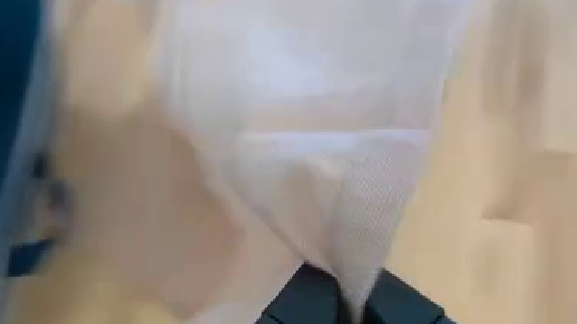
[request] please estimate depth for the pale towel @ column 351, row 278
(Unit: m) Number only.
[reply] 0.088
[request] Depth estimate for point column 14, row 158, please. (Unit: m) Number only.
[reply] 0.283
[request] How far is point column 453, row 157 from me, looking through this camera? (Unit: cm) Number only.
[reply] 43.6
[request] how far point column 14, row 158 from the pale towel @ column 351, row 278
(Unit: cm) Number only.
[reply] 25.9
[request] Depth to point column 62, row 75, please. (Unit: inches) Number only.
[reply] 17.3
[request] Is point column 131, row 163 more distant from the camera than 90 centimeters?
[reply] no
